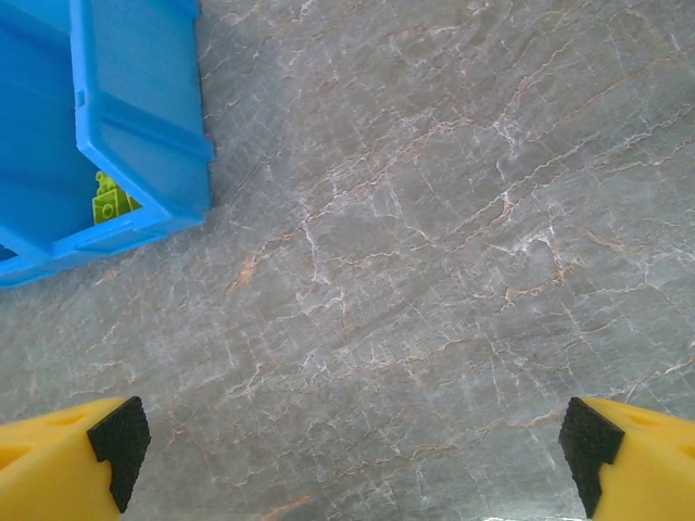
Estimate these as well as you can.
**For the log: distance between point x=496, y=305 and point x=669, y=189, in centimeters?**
10.6

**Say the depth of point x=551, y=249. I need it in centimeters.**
23.8

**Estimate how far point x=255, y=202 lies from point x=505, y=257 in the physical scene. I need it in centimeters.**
19.0

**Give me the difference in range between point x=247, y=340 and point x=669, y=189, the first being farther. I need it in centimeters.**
11.0

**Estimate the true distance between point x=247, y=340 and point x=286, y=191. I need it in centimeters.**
11.8

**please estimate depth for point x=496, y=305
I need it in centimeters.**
24.9

